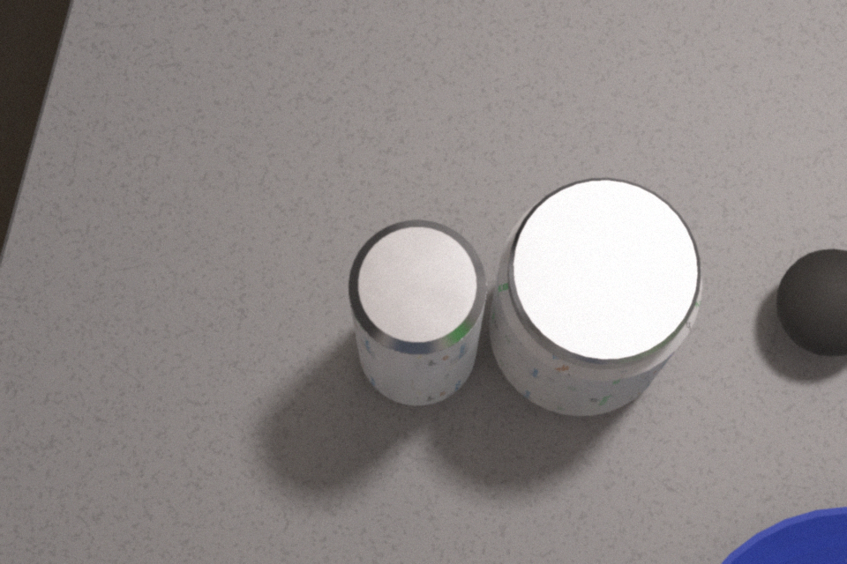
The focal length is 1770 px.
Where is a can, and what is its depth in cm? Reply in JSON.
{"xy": [417, 310], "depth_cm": 67.3}
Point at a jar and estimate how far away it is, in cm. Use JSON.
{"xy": [594, 295], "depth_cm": 68.9}
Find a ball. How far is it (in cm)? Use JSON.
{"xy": [816, 302], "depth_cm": 76.5}
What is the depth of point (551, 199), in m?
0.697
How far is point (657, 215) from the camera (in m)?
0.696
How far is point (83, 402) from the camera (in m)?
0.800
